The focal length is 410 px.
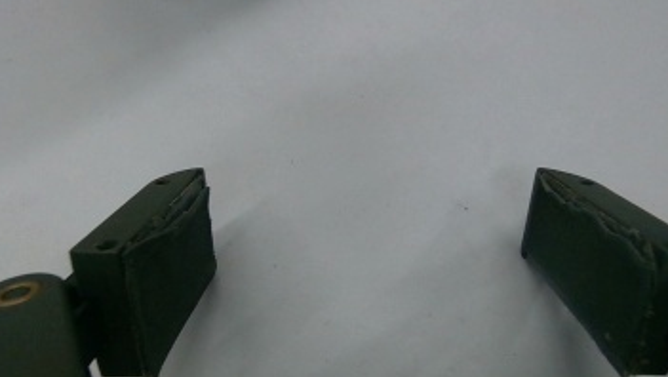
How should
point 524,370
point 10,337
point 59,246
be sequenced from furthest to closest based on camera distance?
point 59,246
point 524,370
point 10,337

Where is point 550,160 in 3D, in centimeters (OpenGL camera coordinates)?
(6.0, 0.8, -11.3)

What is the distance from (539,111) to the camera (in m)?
0.121

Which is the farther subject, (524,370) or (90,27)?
(90,27)

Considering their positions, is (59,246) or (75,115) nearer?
(59,246)

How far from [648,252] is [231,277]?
0.085 metres

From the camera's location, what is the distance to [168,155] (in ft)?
0.393

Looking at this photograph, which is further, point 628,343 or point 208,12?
point 208,12

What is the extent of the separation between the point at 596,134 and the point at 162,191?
11.5 cm

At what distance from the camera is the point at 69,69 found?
138mm

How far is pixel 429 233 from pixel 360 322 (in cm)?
2.8

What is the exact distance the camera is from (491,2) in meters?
0.143

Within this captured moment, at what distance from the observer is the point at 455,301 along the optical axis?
0.314ft

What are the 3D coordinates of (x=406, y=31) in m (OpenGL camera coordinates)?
(0.024, 0.053, -0.139)

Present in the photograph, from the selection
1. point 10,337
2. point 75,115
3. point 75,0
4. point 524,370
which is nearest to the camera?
point 10,337

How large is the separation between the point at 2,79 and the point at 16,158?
36 mm

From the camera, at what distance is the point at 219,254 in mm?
104

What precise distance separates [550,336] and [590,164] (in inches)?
1.95

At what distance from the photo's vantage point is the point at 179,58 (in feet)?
0.454

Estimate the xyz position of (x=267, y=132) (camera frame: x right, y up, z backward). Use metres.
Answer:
(-0.020, 0.016, -0.122)

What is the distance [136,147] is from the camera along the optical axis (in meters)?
0.122

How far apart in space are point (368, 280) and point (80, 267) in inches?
2.37

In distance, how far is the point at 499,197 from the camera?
0.108 metres
